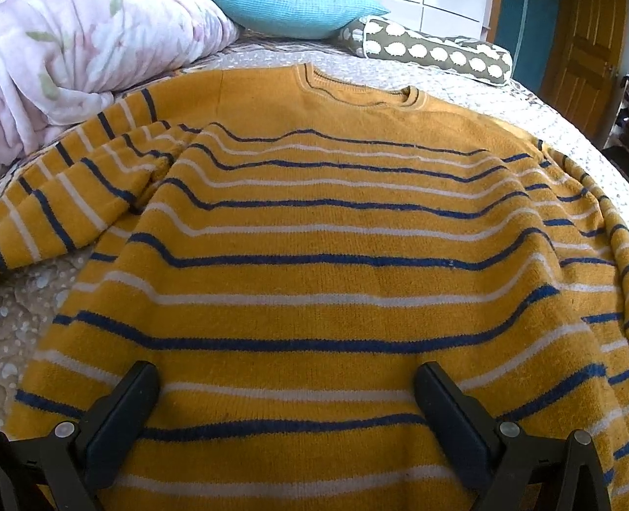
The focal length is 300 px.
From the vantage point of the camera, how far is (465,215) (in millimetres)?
176

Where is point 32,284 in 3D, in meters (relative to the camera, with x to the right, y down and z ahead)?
(-0.166, 0.014, 0.119)

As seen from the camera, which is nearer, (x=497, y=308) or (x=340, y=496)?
(x=340, y=496)

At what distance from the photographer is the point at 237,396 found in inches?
3.65

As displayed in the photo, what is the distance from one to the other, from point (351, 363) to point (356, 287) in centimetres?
3.6

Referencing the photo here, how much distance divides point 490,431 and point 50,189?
23.9cm

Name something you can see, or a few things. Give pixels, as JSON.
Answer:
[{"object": "pillows", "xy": [294, 7]}]

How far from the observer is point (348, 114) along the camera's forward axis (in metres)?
0.26

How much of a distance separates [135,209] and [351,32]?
0.65 metres

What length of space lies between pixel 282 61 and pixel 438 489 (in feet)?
1.92

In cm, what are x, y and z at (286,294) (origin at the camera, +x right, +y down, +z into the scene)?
(-1.2, 1.6, 12.5)

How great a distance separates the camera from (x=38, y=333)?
0.10m

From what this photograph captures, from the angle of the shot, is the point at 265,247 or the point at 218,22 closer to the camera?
the point at 265,247

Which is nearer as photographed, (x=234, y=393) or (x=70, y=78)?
(x=234, y=393)

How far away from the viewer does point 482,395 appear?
94 mm

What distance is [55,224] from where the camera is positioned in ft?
0.41

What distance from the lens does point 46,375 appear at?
7.1cm

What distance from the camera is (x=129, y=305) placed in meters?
0.10
